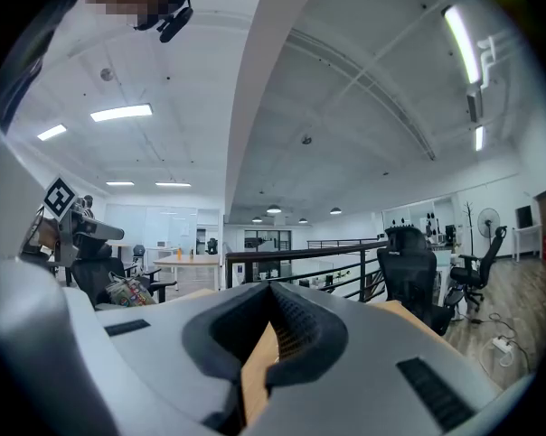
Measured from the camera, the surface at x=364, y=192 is 5.04 m away.
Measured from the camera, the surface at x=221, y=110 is 2.22 m away.
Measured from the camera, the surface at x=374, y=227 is 4.98 m away.
